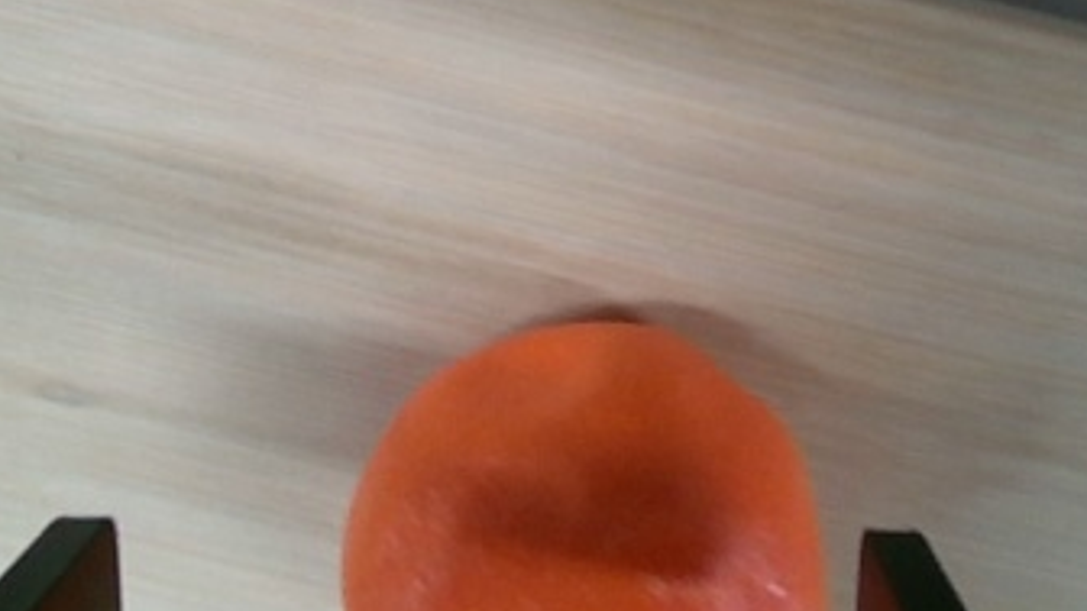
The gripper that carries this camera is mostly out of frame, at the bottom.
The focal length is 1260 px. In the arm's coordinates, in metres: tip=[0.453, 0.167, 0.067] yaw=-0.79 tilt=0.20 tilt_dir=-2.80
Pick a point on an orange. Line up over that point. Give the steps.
Orange: pixel (587, 573)
Where the gripper would land: (498, 563)
Gap right in the image ≈ 0.012 m
Gap up in the image ≈ -0.001 m
Image right, in the arm's axes = (cos(yaw), sin(yaw)) = (cos(-0.79), sin(-0.79)) = (0.704, -0.710)
Image up, in the arm's axes = (-sin(yaw), cos(yaw)) = (0.710, 0.704)
Move = gap right · image right + gap up · image up = 0.012 · (0.704, -0.710) + (-0.001) · (0.710, 0.704) = (0.008, -0.009) m
New position = tip + move = (0.453, 0.167) + (0.008, -0.009) = (0.461, 0.158) m
Distance to move = √(0.008² + (-0.009)²) = 0.012 m
Lined up before moving (within 0.02 m)? 0.012 < 0.02, so yes
